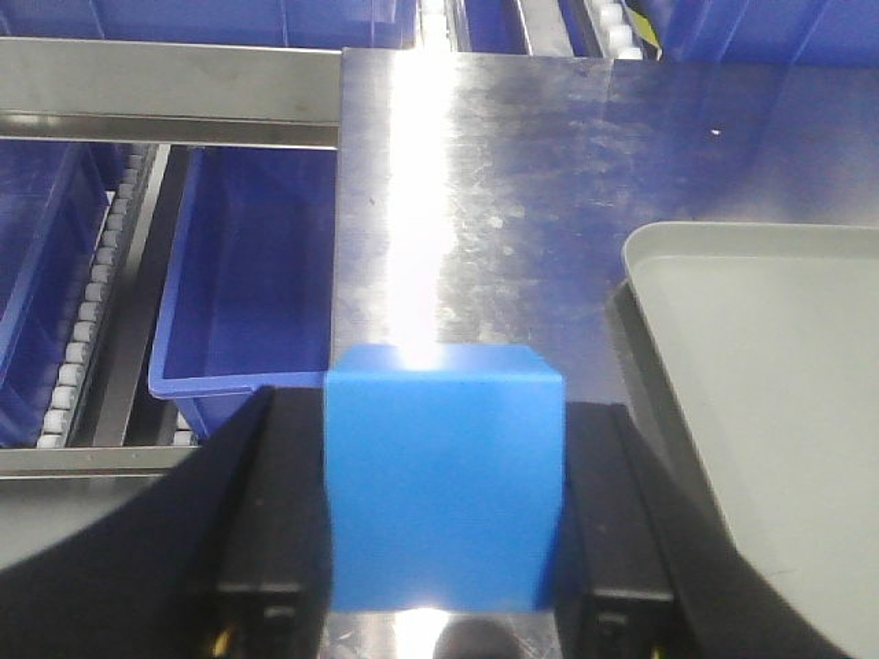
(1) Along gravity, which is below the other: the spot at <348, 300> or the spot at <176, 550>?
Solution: The spot at <348, 300>.
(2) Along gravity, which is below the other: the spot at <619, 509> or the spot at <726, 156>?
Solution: The spot at <726, 156>.
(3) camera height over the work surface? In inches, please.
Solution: 9.4 inches.
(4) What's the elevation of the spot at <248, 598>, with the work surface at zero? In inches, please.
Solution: 6.3 inches.
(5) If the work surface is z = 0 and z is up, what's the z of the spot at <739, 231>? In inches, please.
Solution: 0.8 inches.
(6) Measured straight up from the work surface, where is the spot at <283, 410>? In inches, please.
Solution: 5.8 inches.
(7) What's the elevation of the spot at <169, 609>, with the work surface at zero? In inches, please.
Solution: 6.7 inches.
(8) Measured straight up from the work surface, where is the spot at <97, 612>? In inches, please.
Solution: 6.8 inches.
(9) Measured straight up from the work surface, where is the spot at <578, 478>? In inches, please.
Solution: 6.2 inches.
